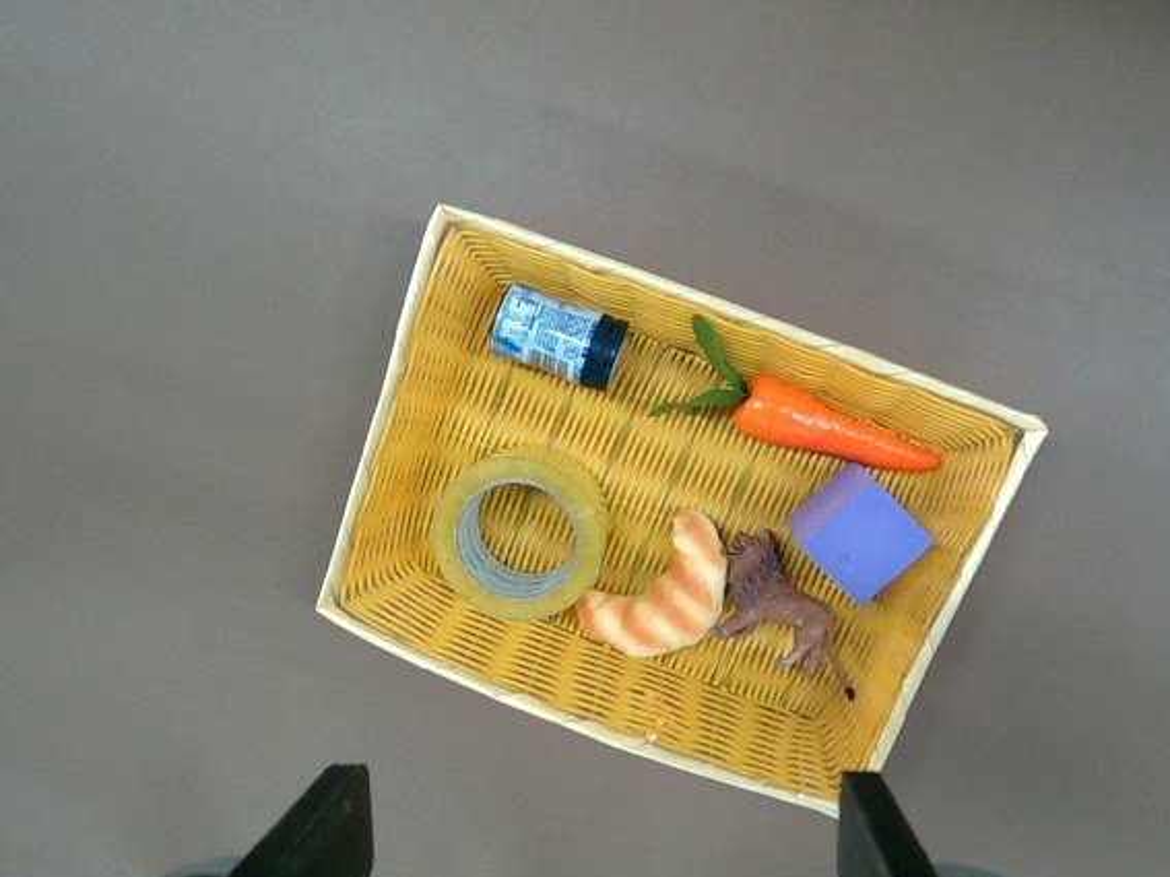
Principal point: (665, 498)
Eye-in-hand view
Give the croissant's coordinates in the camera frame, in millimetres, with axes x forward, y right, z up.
(543, -11, -85)

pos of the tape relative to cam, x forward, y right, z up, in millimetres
(530, -105, -63)

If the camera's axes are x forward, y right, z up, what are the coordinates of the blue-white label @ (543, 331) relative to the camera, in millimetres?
(489, -75, 102)

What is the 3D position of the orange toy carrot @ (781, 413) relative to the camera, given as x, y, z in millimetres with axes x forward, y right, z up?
(508, 73, 54)

